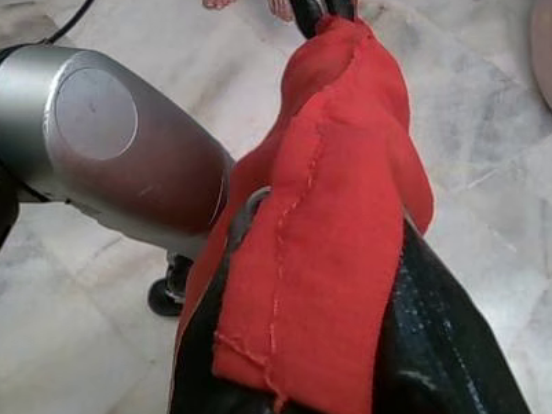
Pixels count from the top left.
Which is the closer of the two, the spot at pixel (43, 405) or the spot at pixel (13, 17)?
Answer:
Of the spot at pixel (43, 405) and the spot at pixel (13, 17), the camera is closer to the spot at pixel (43, 405).
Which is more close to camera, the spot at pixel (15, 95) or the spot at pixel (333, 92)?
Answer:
Between the spot at pixel (333, 92) and the spot at pixel (15, 95), the nearer to the camera turns out to be the spot at pixel (333, 92).
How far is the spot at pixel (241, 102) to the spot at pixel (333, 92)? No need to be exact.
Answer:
The spot at pixel (241, 102) and the spot at pixel (333, 92) sit about 104 cm from each other.
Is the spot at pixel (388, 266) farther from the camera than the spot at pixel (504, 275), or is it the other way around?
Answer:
Of the spot at pixel (388, 266) and the spot at pixel (504, 275), the camera is farther from the spot at pixel (504, 275).
